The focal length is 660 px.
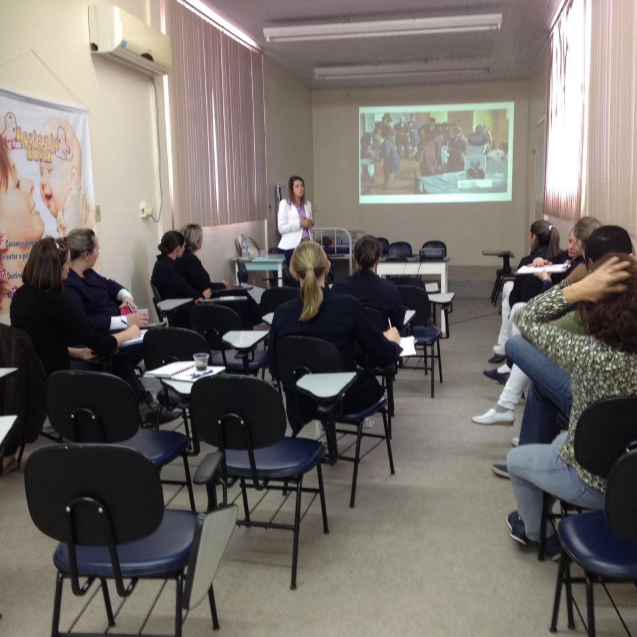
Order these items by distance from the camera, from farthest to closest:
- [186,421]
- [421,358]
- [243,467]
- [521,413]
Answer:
[421,358]
[521,413]
[186,421]
[243,467]

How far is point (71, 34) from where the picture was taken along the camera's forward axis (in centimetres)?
454

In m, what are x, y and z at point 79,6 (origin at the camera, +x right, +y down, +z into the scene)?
(-1.67, -2.17, 4.62)

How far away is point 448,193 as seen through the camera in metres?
10.9

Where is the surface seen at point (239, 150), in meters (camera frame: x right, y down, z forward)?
(-0.93, -1.98, 7.82)

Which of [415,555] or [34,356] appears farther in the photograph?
[34,356]

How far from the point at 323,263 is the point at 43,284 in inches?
57.3

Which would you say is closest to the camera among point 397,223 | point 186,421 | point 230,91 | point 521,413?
point 186,421

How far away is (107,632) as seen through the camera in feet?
6.97

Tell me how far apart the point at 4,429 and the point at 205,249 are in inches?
202

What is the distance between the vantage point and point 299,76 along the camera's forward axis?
10102 mm

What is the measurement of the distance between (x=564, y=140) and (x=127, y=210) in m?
4.44

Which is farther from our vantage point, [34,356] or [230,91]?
[230,91]

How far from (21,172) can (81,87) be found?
992mm

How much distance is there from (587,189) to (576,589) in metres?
4.14

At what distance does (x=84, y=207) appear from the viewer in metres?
4.77

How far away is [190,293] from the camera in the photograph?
5.25m

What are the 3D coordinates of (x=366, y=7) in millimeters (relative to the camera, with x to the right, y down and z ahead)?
(490, -3153, 6723)

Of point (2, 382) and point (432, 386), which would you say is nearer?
point (2, 382)

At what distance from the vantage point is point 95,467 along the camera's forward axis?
1.58 meters

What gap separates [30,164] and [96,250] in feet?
2.20

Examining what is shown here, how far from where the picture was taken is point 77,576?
5.59ft

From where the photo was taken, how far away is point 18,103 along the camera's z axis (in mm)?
3998
